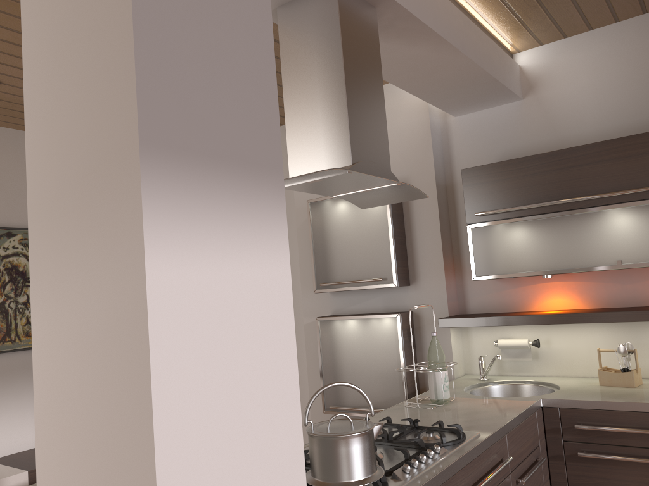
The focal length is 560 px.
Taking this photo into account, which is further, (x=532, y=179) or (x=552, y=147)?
(x=552, y=147)

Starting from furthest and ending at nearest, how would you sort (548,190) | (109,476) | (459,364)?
(459,364)
(548,190)
(109,476)

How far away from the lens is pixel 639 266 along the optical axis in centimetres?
250

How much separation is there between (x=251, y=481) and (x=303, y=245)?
8.95 ft

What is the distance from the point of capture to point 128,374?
1002 millimetres

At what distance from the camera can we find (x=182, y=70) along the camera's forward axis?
43.5 inches

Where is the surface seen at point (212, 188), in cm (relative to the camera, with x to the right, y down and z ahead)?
(-23, -11, 113)

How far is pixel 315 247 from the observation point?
3.56 meters

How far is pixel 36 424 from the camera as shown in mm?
1183

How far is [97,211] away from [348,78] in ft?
3.20

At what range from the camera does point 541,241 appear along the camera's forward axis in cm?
276

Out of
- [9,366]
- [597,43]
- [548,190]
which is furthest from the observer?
[9,366]

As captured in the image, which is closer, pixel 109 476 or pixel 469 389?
pixel 109 476

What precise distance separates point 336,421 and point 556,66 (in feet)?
7.78

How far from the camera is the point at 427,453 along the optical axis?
1687 mm

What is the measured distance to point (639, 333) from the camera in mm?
2771

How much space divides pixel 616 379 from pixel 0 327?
352 cm

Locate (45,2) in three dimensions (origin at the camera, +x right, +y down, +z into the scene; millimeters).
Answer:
(-596, -516, 1203)

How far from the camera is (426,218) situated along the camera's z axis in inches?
130

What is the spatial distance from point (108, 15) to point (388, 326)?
2483 mm

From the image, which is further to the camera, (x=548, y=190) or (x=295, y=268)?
(x=295, y=268)

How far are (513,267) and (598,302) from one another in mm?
492

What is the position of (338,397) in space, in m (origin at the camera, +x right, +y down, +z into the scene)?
(0.09, 0.95, 3.43)
